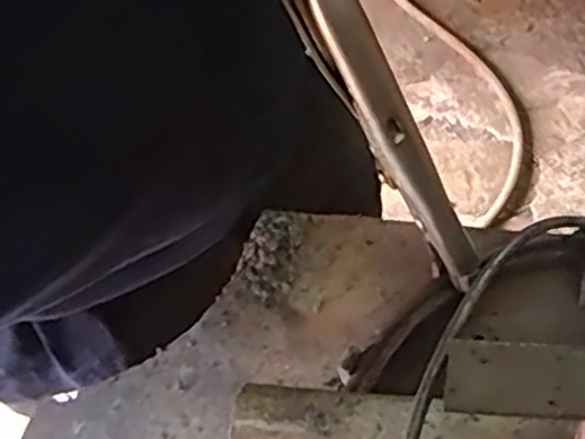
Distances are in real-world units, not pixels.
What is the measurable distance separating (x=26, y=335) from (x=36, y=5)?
0.209 meters

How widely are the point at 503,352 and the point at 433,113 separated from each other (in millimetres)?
1222

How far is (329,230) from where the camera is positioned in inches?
14.54

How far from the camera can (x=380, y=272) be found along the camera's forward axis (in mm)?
358

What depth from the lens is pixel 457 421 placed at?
28.1 cm

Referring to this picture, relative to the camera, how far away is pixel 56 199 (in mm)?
297

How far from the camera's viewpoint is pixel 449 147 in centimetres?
138.6

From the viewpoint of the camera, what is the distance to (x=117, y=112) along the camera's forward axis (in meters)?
0.305

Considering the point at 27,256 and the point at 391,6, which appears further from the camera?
the point at 391,6

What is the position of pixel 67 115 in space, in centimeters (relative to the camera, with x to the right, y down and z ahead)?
(-7.9, -3.7, 30.1)

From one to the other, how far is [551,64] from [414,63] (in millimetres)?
257

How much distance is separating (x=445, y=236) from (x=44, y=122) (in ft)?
0.489

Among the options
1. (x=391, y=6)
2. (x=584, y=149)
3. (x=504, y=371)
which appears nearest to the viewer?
(x=504, y=371)

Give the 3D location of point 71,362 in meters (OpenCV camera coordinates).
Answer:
(-0.122, 0.081, 0.470)

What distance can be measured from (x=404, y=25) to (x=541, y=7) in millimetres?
271

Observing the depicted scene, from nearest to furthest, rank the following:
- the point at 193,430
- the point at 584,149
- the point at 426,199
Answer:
1. the point at 426,199
2. the point at 193,430
3. the point at 584,149

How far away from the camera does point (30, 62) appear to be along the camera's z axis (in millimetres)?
297

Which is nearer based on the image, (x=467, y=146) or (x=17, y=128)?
(x=17, y=128)

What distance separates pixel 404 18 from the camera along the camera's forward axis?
152.2 centimetres

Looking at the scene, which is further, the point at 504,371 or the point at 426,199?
the point at 426,199

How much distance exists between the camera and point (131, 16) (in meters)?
0.301

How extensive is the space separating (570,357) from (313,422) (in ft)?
0.313

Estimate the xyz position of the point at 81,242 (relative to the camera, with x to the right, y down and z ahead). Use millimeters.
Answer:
(-74, 8, 298)
